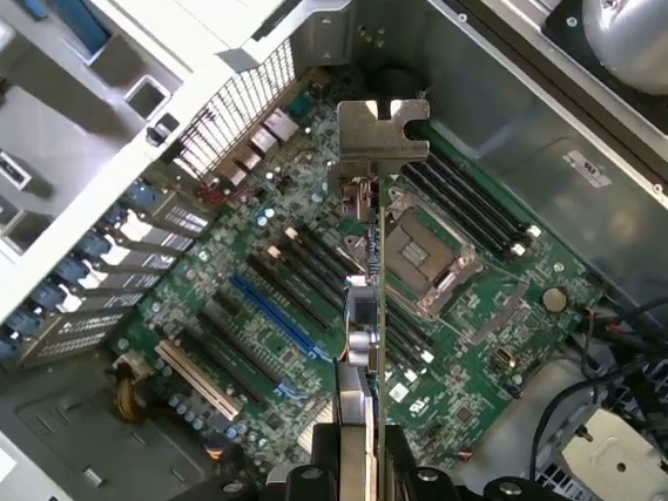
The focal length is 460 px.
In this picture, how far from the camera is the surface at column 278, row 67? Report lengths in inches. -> Estimated at 13 inches.
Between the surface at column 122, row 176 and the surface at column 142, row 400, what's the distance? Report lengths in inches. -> I get 8 inches.
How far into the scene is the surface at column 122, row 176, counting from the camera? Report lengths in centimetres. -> It's roughly 24 centimetres from the lens.
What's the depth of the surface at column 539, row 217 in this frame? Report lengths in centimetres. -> 39 centimetres from the camera.
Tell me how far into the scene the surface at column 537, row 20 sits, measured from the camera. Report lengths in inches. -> I'd say 17 inches.
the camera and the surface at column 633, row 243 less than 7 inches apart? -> No
